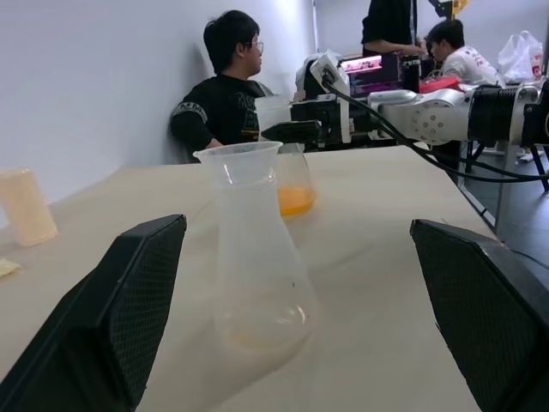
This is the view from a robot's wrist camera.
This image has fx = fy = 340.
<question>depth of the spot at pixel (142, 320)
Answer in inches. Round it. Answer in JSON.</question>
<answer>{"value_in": 3}</answer>
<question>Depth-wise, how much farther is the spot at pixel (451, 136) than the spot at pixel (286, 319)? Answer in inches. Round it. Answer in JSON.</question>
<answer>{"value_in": 3}</answer>
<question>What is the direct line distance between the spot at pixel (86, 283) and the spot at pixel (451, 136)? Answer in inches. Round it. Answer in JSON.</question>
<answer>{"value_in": 15}</answer>
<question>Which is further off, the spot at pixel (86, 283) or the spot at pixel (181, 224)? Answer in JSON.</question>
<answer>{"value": "spot at pixel (181, 224)"}</answer>
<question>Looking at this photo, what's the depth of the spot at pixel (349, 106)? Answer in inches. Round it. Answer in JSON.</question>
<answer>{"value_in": 15}</answer>
